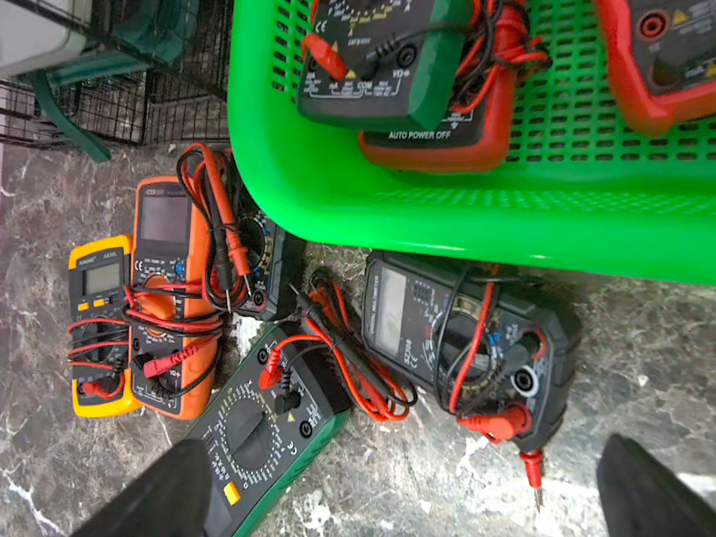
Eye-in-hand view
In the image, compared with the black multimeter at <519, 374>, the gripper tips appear lower.
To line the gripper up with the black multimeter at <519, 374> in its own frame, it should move 5.1 centimetres to the right and 4.9 centimetres down.
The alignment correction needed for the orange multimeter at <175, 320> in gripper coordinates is 16.6 centimetres to the left and 10.2 centimetres down.
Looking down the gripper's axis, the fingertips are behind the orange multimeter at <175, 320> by 17.6 centimetres.
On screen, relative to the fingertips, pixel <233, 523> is lower.
